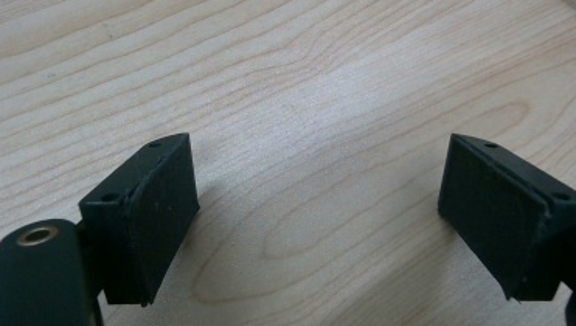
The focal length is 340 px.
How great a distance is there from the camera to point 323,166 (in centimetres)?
10.8

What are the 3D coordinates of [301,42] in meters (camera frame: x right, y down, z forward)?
(0.005, -0.046, 0.130)

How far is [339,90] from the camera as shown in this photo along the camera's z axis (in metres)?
0.121

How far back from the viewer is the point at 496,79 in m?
0.123

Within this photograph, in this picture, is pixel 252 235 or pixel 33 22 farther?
pixel 33 22

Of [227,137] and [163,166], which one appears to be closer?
[163,166]

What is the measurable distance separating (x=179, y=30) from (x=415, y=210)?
0.358ft

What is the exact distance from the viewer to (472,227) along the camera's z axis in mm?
80

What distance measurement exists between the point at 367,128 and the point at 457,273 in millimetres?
53

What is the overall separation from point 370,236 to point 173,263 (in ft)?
0.189

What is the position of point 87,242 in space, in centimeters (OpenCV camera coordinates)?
(-3.9, 1.6, 6.7)

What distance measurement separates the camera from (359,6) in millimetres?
138

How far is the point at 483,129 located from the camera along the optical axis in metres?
0.114

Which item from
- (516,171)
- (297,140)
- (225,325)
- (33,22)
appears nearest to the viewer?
(516,171)

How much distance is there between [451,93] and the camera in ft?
0.394

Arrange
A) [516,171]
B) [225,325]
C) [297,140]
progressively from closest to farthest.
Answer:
[516,171] < [225,325] < [297,140]

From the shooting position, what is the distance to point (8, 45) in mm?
130

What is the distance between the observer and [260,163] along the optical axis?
0.357 feet

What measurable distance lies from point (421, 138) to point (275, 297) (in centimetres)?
6.9

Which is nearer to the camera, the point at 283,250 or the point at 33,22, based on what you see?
the point at 283,250

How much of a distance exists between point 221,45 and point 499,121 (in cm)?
10.5

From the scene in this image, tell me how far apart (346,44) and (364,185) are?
0.191 feet

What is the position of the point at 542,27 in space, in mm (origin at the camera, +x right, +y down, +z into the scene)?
(104, -56, 134)
